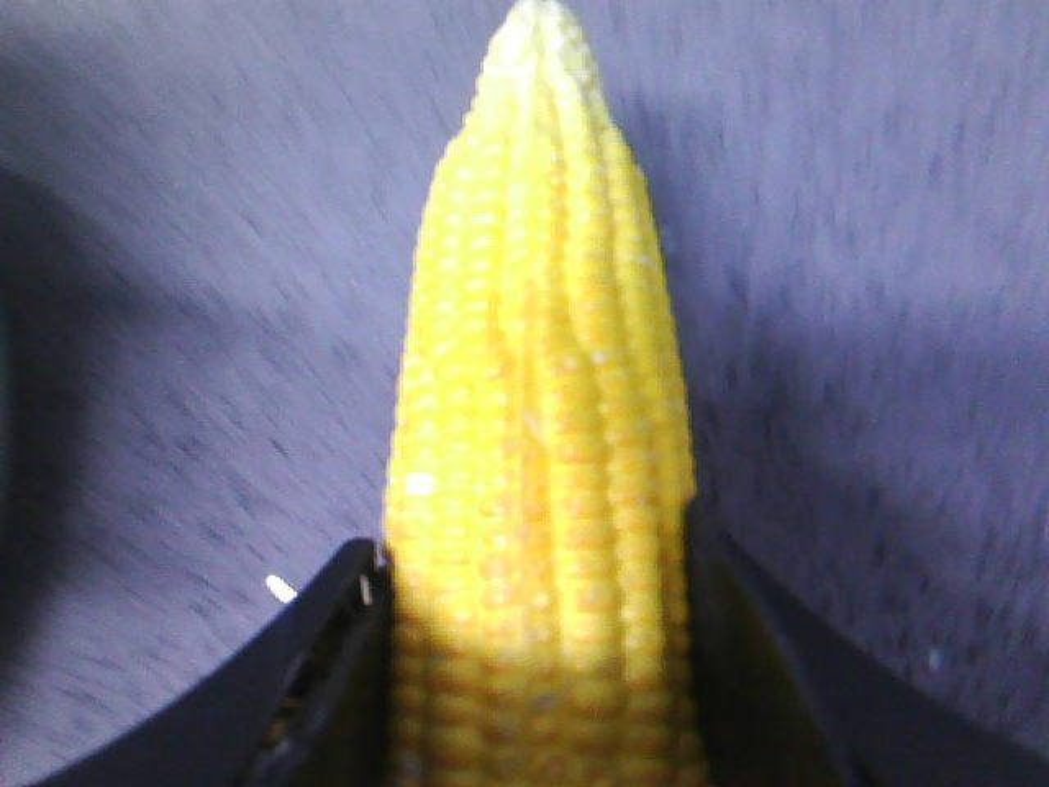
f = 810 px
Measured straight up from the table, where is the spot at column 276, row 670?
It's 11.1 centimeters up.
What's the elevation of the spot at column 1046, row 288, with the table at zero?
It's 0.0 centimeters up.
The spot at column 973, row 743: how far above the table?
Its height is 11.0 centimeters.
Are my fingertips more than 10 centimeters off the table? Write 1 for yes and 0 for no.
0
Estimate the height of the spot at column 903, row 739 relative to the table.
It's 11.0 centimeters up.
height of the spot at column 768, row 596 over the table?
It's 9.1 centimeters up.
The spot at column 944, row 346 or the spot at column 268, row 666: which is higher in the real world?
It's the spot at column 268, row 666.
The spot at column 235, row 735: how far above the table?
Its height is 12.0 centimeters.
